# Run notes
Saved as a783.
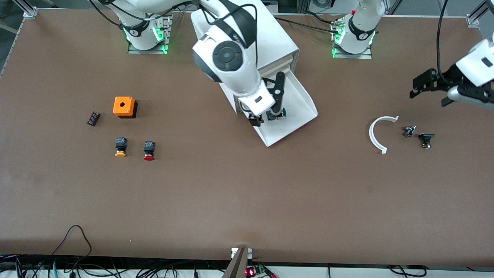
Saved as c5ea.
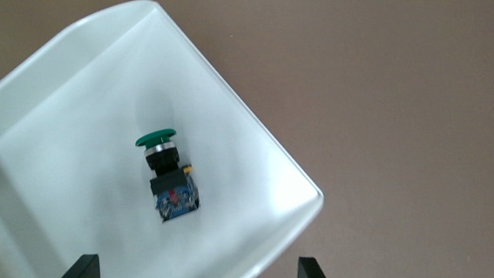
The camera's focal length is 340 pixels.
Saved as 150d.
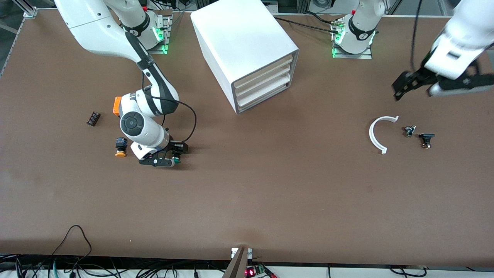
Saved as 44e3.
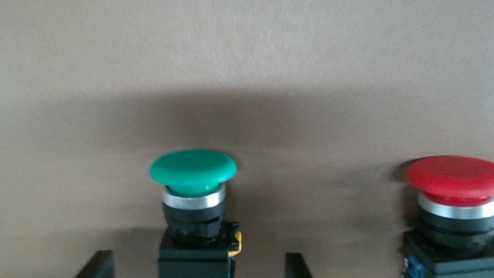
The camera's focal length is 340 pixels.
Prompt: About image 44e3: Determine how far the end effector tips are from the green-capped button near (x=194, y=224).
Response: About 2.4 cm straight-line.

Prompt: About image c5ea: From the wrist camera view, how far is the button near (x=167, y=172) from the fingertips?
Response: 15.2 cm.

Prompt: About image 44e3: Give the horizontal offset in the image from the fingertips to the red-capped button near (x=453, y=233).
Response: About 11.1 cm right.

